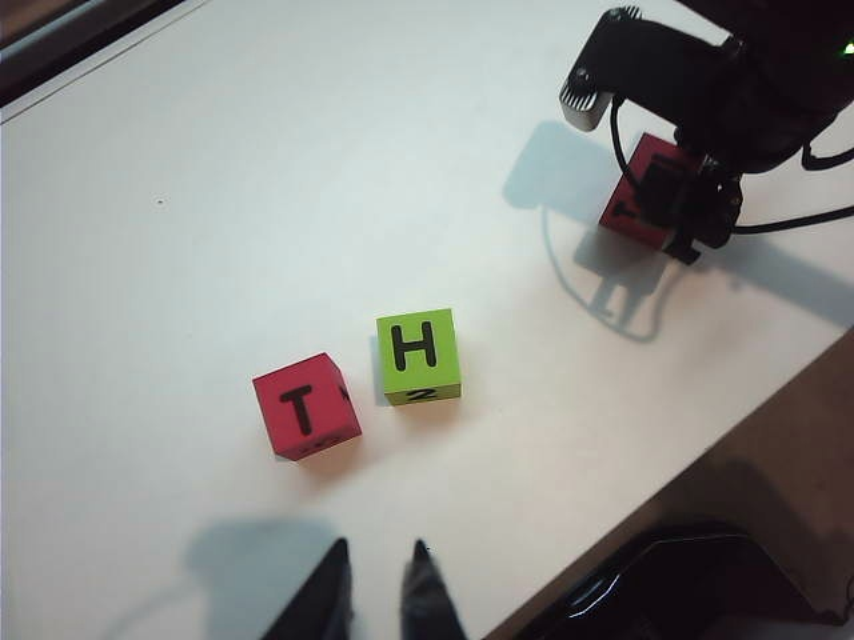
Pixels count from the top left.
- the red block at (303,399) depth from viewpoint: 38.5 centimeters.
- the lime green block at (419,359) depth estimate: 39.1 centimeters.
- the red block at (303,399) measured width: 5.4 centimeters.
